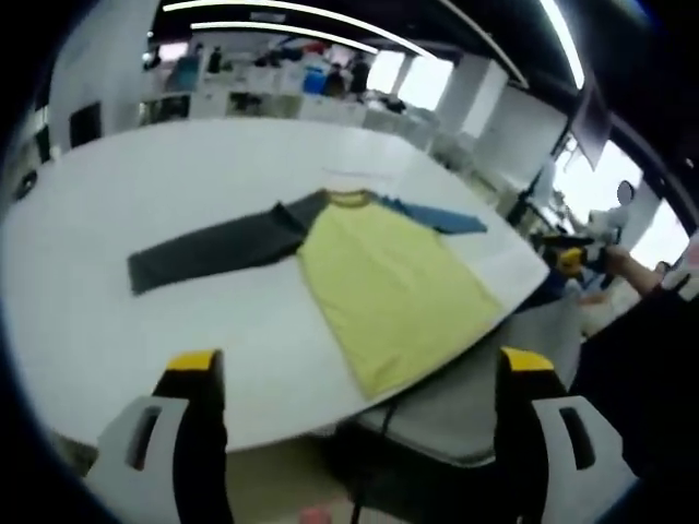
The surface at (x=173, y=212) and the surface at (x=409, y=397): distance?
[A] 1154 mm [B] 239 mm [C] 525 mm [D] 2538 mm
C
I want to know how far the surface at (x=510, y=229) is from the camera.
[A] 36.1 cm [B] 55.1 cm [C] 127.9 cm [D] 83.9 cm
D
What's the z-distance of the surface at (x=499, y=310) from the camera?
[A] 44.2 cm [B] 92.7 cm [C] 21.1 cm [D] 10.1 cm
A
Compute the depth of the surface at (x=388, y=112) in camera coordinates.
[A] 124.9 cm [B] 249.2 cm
B
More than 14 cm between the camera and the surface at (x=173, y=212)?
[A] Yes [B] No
A
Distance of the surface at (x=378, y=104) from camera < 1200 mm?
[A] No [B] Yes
A
